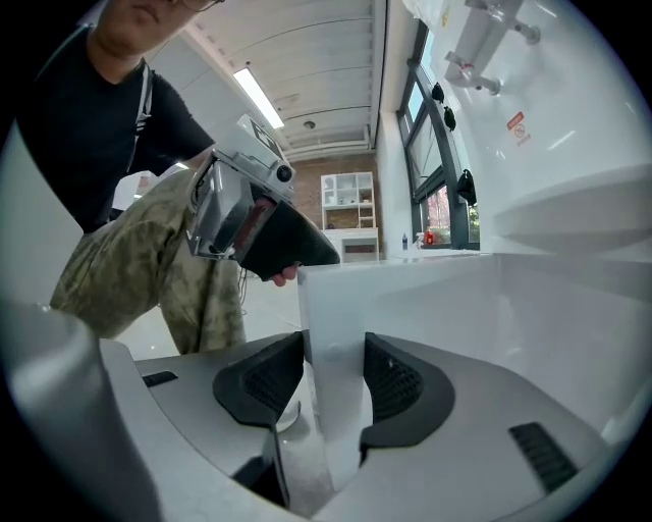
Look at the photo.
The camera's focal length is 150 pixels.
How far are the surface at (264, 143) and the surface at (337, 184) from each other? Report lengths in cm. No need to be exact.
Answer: approximately 315 cm
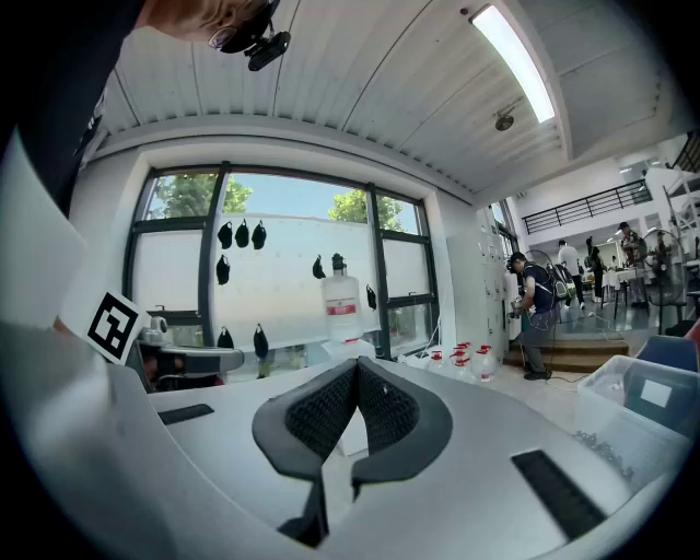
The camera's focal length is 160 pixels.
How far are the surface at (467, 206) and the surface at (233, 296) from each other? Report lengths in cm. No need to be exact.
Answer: approximately 373 cm
